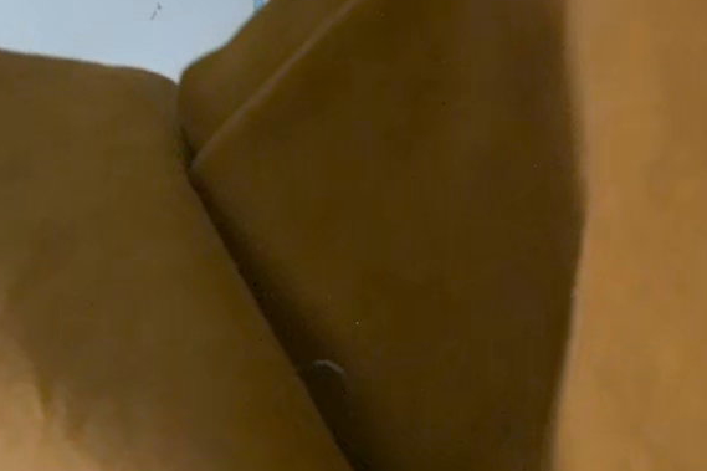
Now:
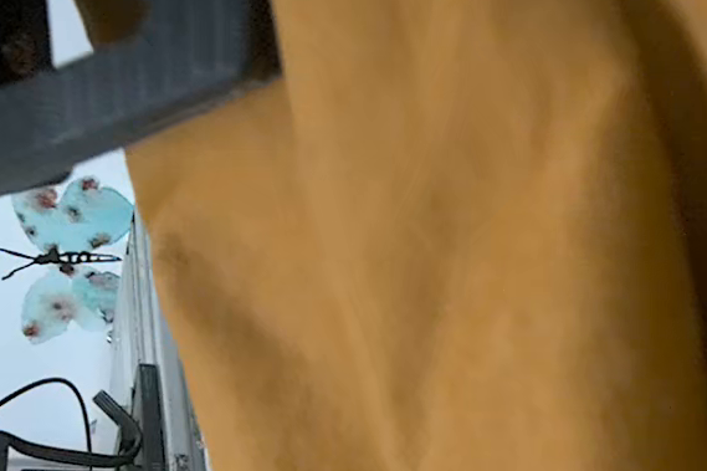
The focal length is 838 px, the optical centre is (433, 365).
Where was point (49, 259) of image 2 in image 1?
hidden
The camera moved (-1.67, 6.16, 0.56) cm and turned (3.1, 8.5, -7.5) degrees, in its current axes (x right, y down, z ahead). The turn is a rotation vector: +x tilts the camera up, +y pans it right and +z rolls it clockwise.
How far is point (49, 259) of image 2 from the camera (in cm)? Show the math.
Same point in image 1: hidden, so can't triangulate
Depth ≈ 67.3 cm
